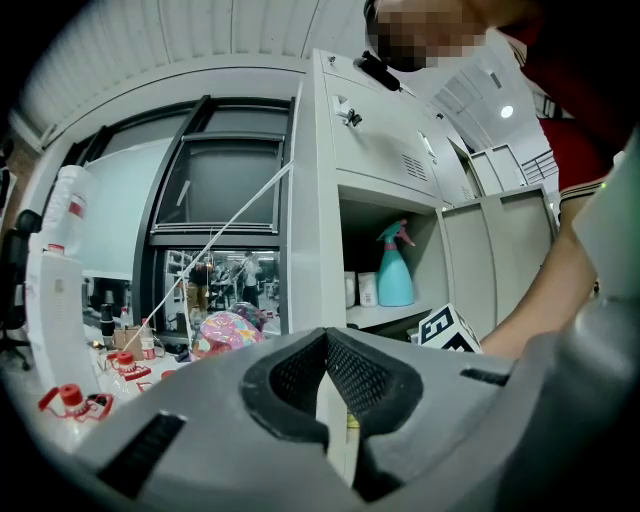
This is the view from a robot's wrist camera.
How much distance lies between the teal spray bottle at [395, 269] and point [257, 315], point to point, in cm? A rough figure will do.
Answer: 96 centimetres
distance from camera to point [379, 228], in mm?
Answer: 422 millimetres
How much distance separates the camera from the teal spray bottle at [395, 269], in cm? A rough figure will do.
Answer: 33 centimetres
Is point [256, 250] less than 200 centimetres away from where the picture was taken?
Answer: yes
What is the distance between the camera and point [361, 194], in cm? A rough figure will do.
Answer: 24 centimetres
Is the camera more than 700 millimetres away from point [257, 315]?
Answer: yes
